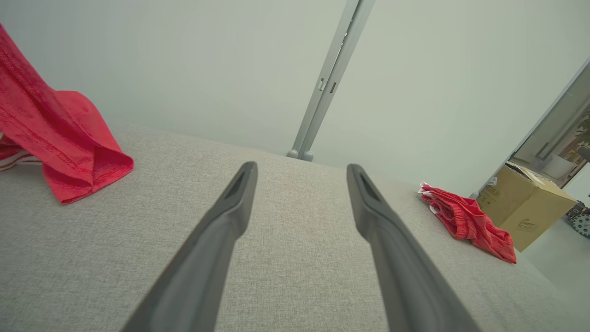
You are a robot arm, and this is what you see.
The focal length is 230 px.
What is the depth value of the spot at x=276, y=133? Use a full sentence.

The estimated depth of the spot at x=276, y=133 from the camera is 68.4 centimeters.

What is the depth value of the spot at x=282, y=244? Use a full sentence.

The estimated depth of the spot at x=282, y=244 from the camera is 25.9 centimeters.

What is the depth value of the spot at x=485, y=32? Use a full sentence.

The estimated depth of the spot at x=485, y=32 from the camera is 63.1 centimeters.

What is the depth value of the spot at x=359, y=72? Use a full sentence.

The estimated depth of the spot at x=359, y=72 from the camera is 64.3 centimeters.

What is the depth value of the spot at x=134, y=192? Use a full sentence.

The estimated depth of the spot at x=134, y=192 from the camera is 24.6 centimeters.

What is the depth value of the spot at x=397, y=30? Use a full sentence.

The estimated depth of the spot at x=397, y=30 from the camera is 59.8 centimeters.

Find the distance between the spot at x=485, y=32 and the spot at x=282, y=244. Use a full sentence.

In the real scene, the spot at x=485, y=32 and the spot at x=282, y=244 are separated by 83.1 centimeters, point to point.

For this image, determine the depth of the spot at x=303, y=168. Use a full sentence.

The scene depth at the spot at x=303, y=168 is 41.9 centimeters.

